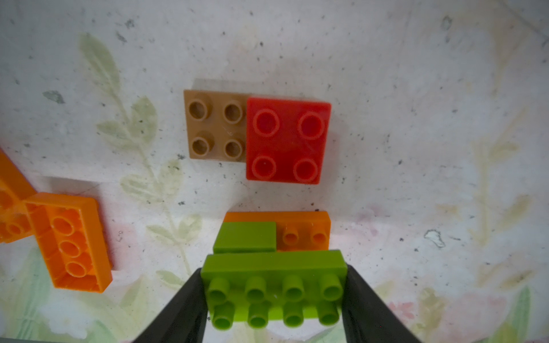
end effector lateral offset to the green square seen at (x=250, y=236) ... 0.012 meters to the left.
Image up/down needed from the tool axis for the green square seen at (x=250, y=236) ... Up.
the green square seen at (x=250, y=236) forward distance from tips along the tool axis ... 0.013 meters.
the orange plastic brick seen at (x=65, y=223) lateral side relative to the gripper ... Left.
